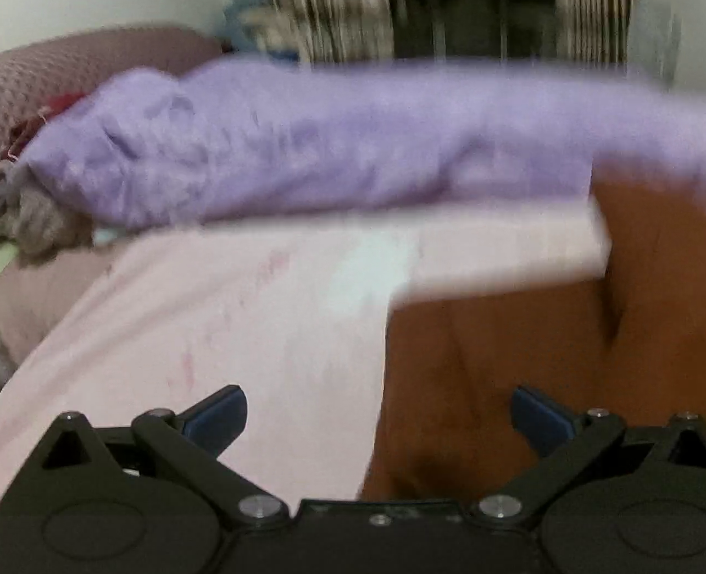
depth to the point at (686, 509) = 4.3 cm
crumpled purple duvet (x, y) = (372, 149)
depth at the pink bed sheet at (240, 314) = 41.9 cm
